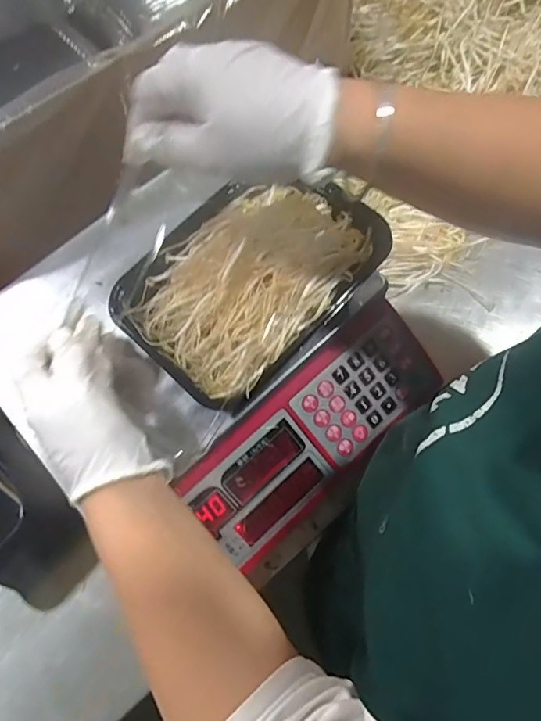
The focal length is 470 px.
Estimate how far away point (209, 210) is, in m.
0.293
